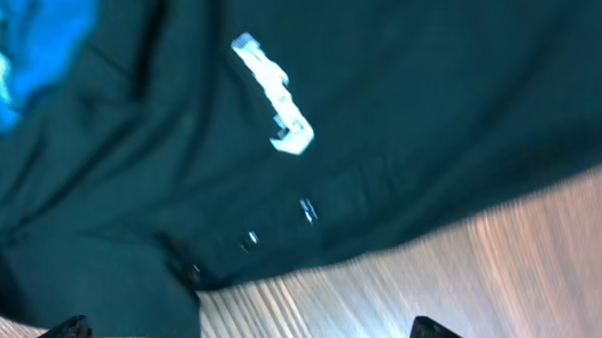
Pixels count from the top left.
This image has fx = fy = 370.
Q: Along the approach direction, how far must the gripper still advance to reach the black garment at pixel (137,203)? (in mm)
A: 96 millimeters
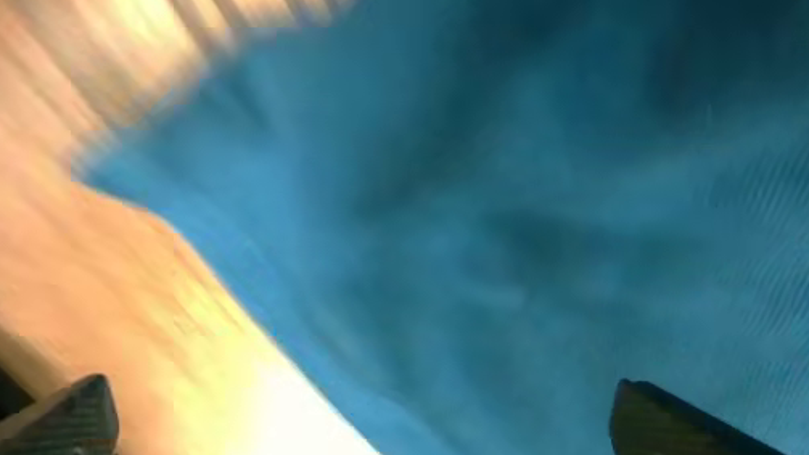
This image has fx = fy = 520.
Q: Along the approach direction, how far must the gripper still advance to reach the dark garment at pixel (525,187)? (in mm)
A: 38 millimeters
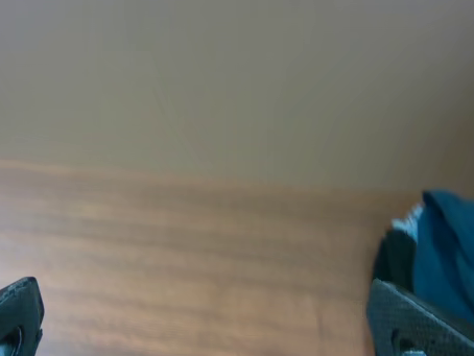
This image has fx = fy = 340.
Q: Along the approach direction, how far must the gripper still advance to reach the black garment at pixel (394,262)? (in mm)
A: 235 millimeters
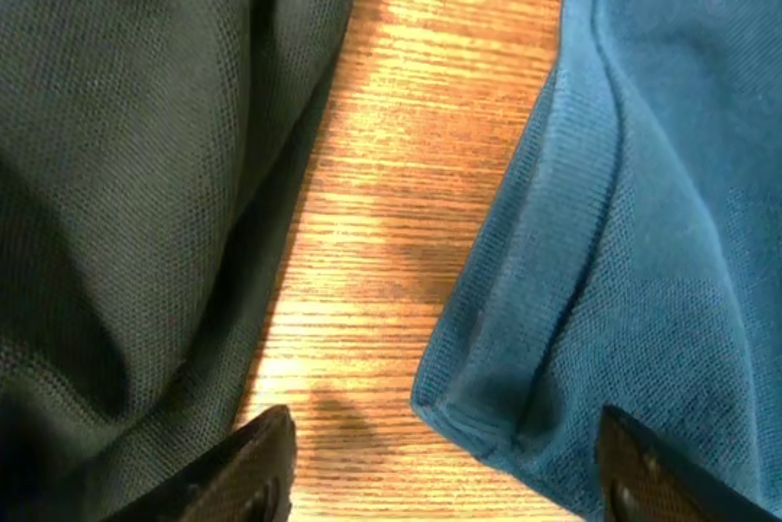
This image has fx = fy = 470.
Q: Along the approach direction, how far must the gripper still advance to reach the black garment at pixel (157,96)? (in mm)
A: 12 millimeters
